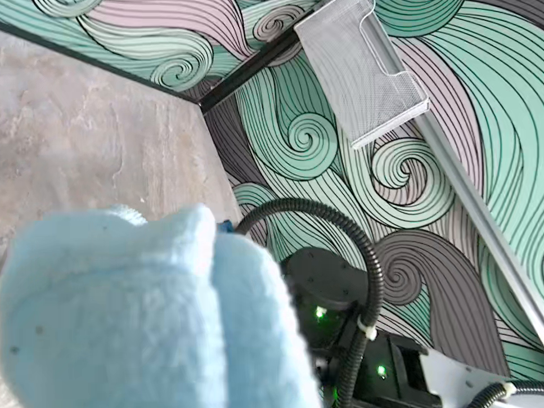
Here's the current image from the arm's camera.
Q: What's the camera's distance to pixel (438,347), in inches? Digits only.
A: 31.9
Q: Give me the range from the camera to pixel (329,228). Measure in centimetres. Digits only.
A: 88.5
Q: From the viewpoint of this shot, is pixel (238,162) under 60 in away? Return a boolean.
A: true
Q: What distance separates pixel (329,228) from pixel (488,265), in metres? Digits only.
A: 0.288
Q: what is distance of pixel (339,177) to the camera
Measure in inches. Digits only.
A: 34.5
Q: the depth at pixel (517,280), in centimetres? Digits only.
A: 73.3
